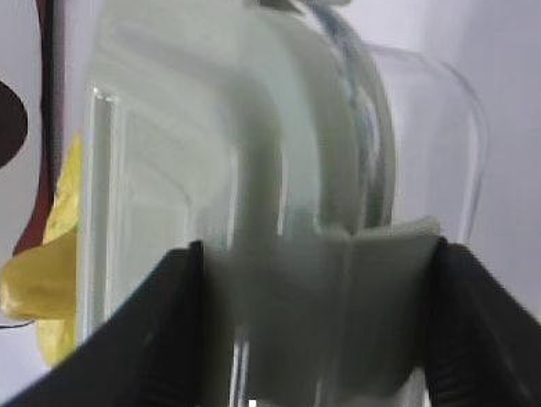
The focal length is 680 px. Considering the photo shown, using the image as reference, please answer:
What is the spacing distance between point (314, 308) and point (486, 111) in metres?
0.12

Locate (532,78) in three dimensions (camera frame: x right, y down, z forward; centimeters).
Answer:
(7.3, -3.5, 18.3)

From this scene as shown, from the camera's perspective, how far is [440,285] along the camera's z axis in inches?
4.08

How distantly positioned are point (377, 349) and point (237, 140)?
1.55 inches

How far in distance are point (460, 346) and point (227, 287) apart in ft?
0.12

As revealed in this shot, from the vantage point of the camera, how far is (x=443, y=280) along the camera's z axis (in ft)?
0.34

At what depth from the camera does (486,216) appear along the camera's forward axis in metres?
0.20

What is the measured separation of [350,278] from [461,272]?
1.7 cm

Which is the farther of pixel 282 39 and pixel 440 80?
pixel 440 80

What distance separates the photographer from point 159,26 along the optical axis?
12.9 cm

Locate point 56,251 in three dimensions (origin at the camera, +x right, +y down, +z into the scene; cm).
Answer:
(-7.6, 1.7, 25.2)

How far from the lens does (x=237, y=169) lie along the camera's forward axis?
106mm

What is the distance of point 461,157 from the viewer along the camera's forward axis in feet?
0.65

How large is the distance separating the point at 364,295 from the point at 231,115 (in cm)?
3.5

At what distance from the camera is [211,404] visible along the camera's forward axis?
0.12 m

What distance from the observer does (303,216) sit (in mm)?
101

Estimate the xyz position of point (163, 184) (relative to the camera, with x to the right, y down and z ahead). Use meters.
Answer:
(-0.021, -0.004, 0.135)

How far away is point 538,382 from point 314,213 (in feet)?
0.12

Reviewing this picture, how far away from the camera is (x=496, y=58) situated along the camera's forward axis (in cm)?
19.1

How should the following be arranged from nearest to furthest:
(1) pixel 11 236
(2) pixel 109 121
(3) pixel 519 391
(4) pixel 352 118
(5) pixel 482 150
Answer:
(3) pixel 519 391, (4) pixel 352 118, (2) pixel 109 121, (5) pixel 482 150, (1) pixel 11 236

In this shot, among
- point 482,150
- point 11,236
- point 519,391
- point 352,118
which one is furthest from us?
point 11,236

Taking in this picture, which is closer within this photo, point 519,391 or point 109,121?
point 519,391

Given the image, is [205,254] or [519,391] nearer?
[519,391]
